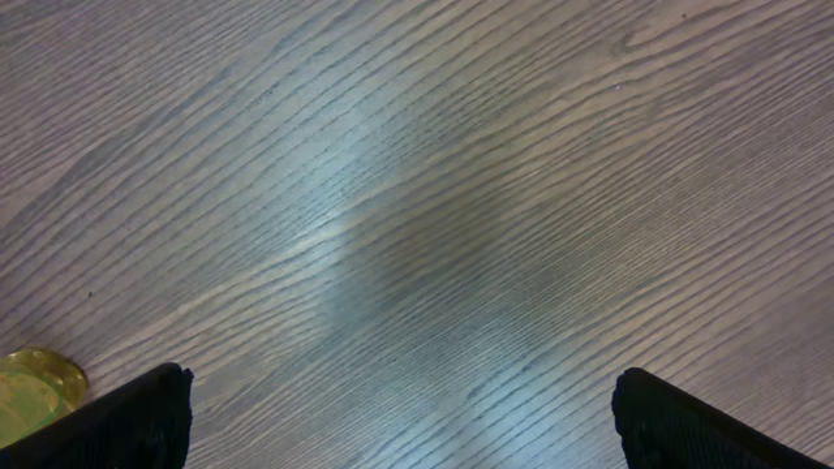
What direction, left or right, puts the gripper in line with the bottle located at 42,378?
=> Hmm, left.
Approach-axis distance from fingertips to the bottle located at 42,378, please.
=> The bottle located at 42,378 is 134 mm ahead.
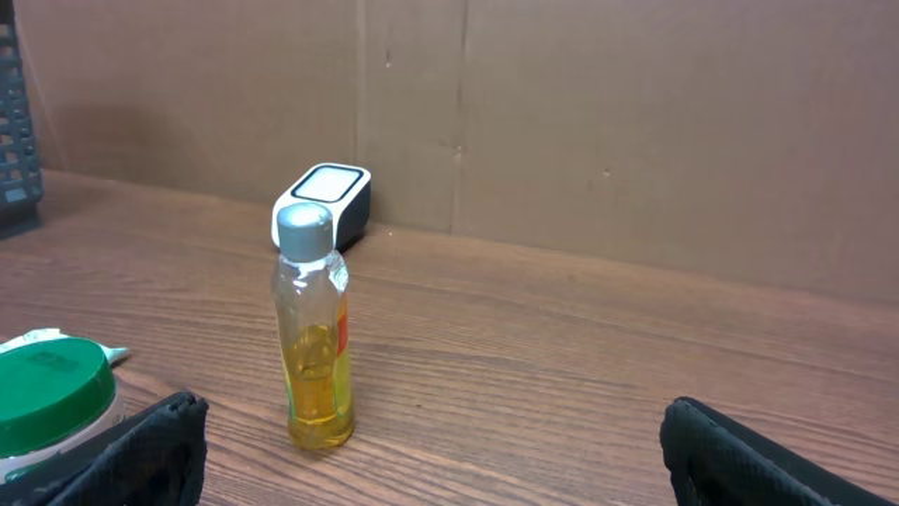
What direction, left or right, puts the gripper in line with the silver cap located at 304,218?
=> Hmm, left.
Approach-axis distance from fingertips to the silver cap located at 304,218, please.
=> The silver cap located at 304,218 is 166 mm ahead.
